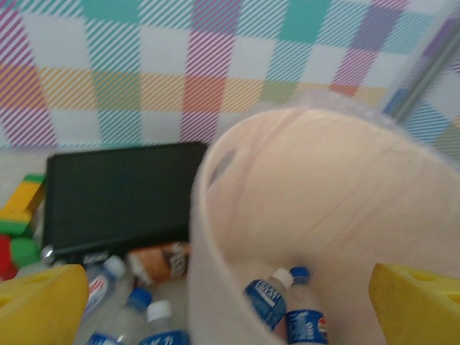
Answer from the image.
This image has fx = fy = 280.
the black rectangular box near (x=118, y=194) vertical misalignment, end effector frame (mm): 158 down
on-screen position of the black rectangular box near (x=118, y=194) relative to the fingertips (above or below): above
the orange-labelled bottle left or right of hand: left
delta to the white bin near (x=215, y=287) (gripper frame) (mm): 6 left, then 50 down, then 42 forward
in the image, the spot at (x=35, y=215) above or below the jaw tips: above
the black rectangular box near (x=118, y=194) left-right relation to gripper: left
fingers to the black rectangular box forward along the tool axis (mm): 326
